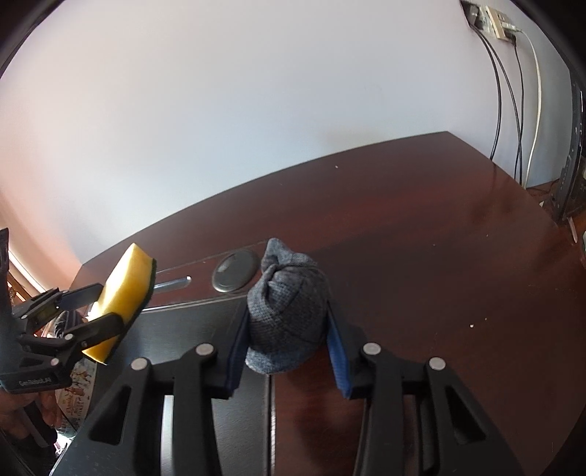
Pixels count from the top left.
1. Pixel [172, 150] vs pixel [470, 165]: how much deeper into the scene is the first? Reply in plain English.
Close to 144 mm.
2. Pixel [297, 98] vs pixel [129, 408]: how much deeper into the scene is the first? Reply in plain English.
Close to 256 mm.
3. Pixel [189, 109] vs pixel [360, 207]: how much deeper into the scene is the first? Reply in plain English.
Close to 68 mm.
4. depth of pixel [335, 121]
Reply in plain English.
It's roughly 323 mm from the lens.
5. Between pixel [297, 98] and pixel [335, 121], how far is it? Reply in plain English.
72 mm
